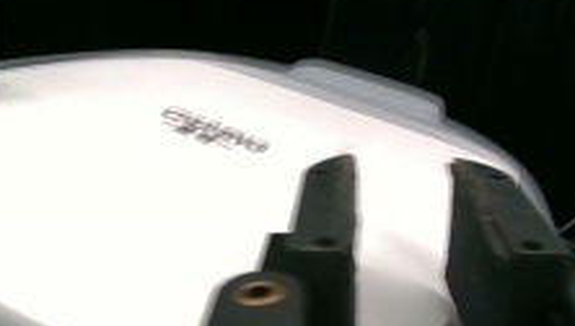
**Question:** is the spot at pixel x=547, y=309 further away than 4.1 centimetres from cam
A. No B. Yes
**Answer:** B

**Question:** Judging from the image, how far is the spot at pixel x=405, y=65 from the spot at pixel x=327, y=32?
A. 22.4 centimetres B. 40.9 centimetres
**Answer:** A

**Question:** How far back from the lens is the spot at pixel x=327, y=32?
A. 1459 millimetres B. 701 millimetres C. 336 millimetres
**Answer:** A

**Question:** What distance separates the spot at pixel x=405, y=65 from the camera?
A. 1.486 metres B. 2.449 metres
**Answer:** A

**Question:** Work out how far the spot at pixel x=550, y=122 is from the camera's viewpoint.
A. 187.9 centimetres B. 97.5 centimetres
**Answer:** A

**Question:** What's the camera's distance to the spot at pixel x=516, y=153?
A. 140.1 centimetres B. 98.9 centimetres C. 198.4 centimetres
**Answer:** C

